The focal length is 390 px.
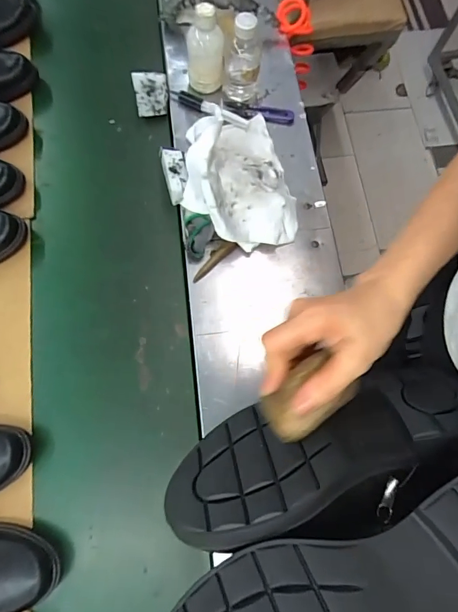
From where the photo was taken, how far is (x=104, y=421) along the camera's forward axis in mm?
559

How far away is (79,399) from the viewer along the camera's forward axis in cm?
56.0

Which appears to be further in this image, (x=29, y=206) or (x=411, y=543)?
(x=29, y=206)

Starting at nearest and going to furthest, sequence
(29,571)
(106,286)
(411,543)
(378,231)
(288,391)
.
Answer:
(411,543)
(288,391)
(29,571)
(106,286)
(378,231)

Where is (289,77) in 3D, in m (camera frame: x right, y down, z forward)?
(0.113, -0.426, 0.706)

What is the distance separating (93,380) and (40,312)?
13.2 centimetres

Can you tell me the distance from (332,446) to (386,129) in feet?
6.065

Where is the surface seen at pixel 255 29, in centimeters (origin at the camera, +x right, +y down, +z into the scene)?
(3.8, -40.0, 54.3)

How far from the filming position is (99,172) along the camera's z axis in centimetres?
65.7

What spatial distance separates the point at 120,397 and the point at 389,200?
180.8cm

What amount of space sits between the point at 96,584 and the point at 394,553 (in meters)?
0.428

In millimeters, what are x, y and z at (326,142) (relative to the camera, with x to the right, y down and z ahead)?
(420, -708, 1663)

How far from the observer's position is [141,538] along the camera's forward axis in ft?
1.716

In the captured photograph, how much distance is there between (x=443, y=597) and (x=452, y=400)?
127 mm

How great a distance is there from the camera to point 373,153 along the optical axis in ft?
5.912

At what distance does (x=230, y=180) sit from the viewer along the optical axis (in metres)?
0.545

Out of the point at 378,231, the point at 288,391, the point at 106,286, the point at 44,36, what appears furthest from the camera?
the point at 378,231

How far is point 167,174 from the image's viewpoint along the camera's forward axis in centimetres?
58.3

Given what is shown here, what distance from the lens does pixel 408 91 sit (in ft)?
5.407

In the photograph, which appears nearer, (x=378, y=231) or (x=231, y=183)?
(x=231, y=183)

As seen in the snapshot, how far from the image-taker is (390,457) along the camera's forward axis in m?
0.286

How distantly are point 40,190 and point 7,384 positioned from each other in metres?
0.328
